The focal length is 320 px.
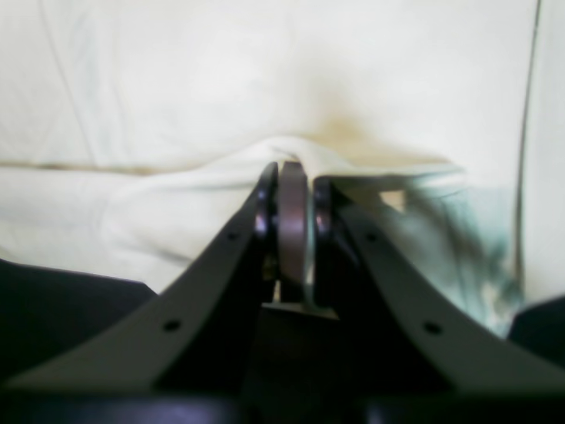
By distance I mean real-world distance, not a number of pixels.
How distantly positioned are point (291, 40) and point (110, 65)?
0.397 ft

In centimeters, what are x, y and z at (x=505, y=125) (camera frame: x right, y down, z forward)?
(9.8, -3.8, 13.6)

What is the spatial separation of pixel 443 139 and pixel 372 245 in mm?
92

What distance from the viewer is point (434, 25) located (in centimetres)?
13.8

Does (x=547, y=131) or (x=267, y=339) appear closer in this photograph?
(x=547, y=131)

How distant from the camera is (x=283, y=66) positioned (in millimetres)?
167

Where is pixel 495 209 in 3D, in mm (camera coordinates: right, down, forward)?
(93, -1, 135)

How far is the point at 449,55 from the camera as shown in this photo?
13.9 centimetres

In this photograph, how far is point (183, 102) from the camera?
0.194 m

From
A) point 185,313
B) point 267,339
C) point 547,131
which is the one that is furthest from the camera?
point 267,339

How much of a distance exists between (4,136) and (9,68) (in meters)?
0.051

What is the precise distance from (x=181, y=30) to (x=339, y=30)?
9.1 cm

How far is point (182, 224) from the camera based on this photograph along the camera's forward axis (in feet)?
0.590

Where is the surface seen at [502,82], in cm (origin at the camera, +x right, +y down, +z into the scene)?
(9.5, -5.6, 13.3)

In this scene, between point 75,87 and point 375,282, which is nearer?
point 375,282

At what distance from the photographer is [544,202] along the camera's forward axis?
0.136 m

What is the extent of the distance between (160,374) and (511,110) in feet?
0.525

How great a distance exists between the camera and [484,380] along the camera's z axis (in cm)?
4.5

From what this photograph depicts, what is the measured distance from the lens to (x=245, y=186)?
6.43 inches

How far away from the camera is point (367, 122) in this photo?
157 millimetres

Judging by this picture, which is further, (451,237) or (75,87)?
(75,87)

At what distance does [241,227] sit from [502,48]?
134 mm

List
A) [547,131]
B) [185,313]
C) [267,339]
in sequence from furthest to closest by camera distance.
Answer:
[267,339], [547,131], [185,313]
